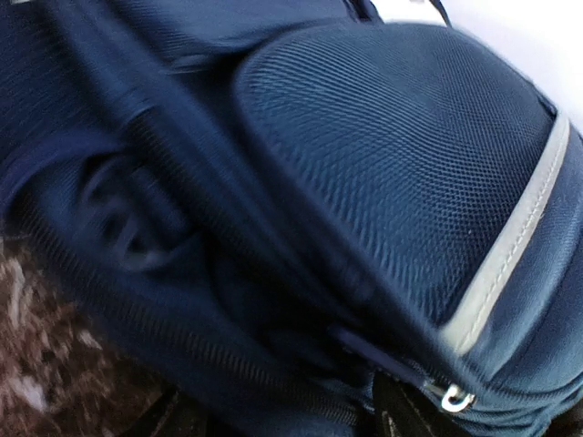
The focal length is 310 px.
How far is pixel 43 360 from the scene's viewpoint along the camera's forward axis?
0.254 ft

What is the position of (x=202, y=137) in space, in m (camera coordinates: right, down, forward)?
(-0.022, -0.022, 0.081)

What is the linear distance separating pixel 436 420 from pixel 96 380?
10.7 cm

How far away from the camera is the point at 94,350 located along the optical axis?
0.294 feet

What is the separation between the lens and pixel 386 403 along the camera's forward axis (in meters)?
0.07

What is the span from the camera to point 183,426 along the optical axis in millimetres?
63

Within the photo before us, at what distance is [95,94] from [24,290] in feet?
0.23

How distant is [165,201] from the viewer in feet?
0.26

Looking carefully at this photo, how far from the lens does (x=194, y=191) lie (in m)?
0.08

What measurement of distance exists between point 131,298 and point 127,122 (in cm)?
4.8

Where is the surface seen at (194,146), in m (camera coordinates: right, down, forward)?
(-0.024, -0.020, 0.080)

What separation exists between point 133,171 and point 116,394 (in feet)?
0.26

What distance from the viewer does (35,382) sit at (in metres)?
0.07

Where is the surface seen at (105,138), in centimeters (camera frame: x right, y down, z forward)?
(-5.0, -2.3, 7.7)

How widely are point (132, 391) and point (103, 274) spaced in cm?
5.0

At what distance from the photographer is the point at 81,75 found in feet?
0.24

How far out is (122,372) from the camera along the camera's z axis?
93mm
